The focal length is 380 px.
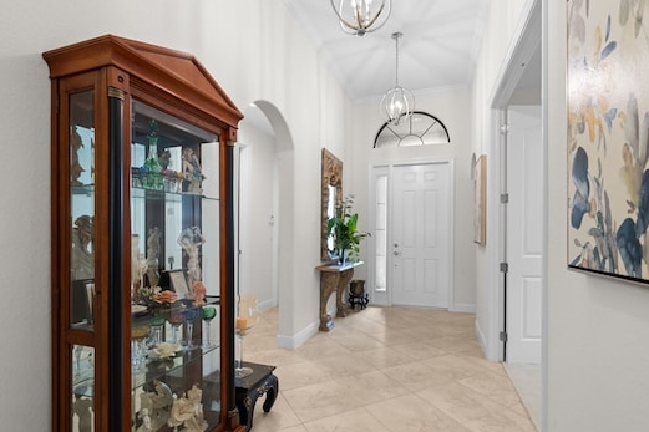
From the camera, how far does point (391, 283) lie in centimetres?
583

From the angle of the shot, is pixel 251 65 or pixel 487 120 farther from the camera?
pixel 487 120

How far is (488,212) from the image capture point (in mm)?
3480

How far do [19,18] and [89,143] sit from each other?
46 cm

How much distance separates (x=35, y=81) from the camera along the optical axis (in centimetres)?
138

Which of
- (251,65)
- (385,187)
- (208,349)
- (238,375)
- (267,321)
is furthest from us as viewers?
(385,187)

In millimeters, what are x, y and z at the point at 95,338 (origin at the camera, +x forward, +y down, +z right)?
(1286, 417, -777)

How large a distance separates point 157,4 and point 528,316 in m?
3.57

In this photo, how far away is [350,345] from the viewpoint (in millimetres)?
3840

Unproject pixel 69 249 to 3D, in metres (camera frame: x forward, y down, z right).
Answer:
(1.38, 0.12, -0.92)

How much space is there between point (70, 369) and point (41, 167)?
0.73m

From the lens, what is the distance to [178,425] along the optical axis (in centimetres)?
172

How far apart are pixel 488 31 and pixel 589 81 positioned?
2.87 m

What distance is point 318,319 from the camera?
4.37 meters

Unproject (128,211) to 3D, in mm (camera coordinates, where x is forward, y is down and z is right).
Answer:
(1341, -15, -681)

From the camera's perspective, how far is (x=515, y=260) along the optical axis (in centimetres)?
332

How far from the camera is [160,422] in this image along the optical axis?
1624mm

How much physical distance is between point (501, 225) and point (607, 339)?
95.6 inches

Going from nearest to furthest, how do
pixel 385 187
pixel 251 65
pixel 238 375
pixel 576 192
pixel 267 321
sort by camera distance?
pixel 576 192 → pixel 238 375 → pixel 251 65 → pixel 267 321 → pixel 385 187

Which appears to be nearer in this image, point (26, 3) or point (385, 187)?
point (26, 3)

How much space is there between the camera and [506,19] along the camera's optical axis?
2733mm

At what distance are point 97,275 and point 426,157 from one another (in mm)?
5119

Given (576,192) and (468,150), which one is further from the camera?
(468,150)
